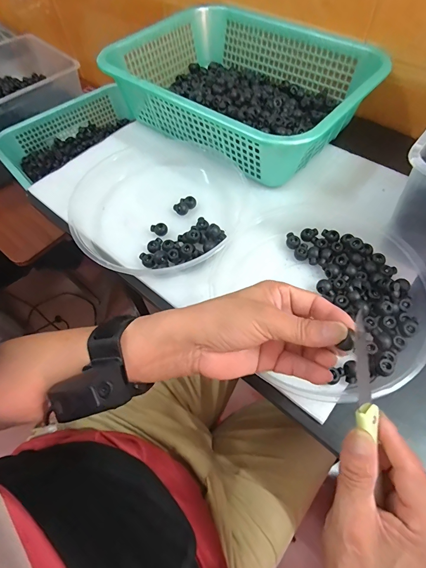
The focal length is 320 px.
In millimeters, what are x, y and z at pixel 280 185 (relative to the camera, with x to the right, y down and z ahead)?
(100, -145, 474)

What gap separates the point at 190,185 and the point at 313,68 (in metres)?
0.318

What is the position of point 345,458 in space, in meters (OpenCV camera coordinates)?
(0.093, 0.122, 0.224)

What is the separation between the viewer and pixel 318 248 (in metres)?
0.399

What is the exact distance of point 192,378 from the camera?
0.513 m

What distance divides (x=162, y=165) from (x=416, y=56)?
0.428 m

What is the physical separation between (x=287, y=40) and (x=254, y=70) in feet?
0.273

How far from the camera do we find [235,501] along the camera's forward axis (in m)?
0.409

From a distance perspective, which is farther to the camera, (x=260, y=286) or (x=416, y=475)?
(x=260, y=286)

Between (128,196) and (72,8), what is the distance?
984 millimetres

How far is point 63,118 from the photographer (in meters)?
0.854

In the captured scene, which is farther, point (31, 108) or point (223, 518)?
point (31, 108)

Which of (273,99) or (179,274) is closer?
(179,274)

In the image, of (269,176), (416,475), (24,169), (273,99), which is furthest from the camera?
(24,169)

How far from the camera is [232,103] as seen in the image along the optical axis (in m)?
0.504

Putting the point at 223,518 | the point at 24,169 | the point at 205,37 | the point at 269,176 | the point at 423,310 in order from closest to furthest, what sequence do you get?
the point at 423,310 < the point at 223,518 < the point at 269,176 < the point at 205,37 < the point at 24,169

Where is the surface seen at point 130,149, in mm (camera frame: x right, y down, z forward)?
(-128, -208, 504)

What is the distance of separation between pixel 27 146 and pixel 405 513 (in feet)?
3.279

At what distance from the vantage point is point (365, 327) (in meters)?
0.344

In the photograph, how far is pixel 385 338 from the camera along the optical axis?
33.3 centimetres

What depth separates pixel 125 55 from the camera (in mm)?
540

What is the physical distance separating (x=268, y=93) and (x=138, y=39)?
0.238m

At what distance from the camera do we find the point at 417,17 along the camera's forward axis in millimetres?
459
